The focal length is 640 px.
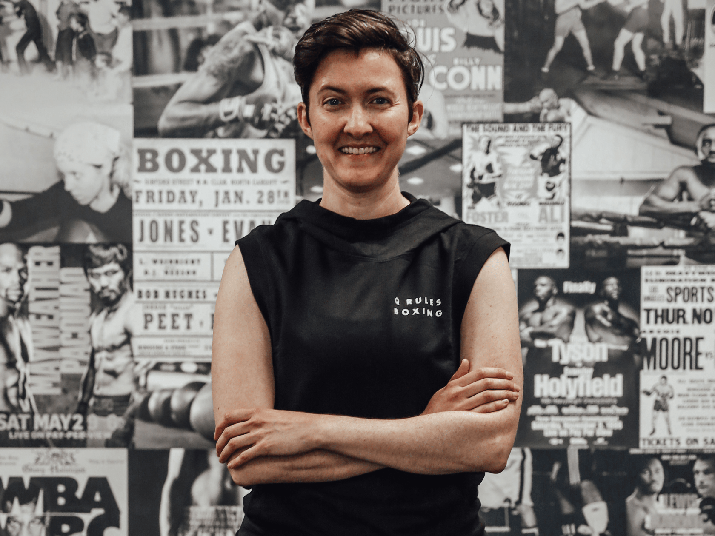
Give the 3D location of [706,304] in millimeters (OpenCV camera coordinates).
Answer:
(1069, 111, 1980)

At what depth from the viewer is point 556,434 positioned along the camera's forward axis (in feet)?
6.48

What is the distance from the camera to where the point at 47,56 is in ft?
6.41

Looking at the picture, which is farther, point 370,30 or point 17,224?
point 17,224

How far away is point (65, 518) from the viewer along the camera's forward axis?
1969mm

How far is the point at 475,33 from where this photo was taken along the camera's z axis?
1955 millimetres

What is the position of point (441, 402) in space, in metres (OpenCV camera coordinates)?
(0.15, 0.24, 1.13)

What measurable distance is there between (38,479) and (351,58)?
5.36ft

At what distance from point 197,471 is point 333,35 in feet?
4.60

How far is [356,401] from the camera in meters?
1.13

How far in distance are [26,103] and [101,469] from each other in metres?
1.14

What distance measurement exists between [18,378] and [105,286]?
1.28ft

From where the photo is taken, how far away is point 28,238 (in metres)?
1.97

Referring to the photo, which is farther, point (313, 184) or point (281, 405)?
point (313, 184)

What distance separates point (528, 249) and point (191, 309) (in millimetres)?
1048

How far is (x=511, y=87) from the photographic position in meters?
1.96

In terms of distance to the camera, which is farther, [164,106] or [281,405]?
[164,106]

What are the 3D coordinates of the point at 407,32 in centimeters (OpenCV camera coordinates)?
(9, -45, 123)

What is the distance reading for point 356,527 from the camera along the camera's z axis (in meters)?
1.11

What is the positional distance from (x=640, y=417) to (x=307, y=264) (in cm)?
133

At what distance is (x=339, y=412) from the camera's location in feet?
3.73
